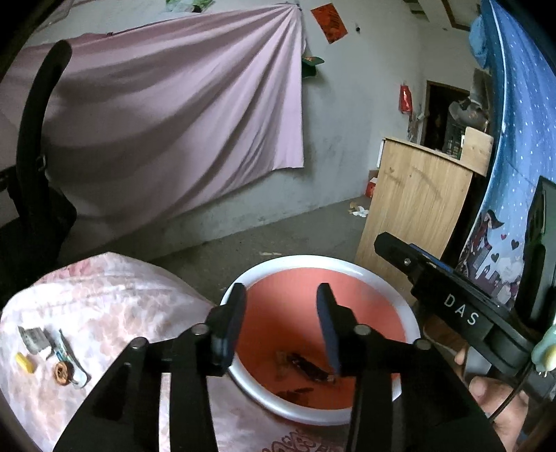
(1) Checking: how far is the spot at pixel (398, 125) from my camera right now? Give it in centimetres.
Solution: 220.7
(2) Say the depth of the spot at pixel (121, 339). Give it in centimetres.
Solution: 14.8
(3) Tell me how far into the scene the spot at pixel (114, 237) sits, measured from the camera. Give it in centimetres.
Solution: 76.3
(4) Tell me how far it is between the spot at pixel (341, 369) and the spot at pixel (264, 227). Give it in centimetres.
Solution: 137.3
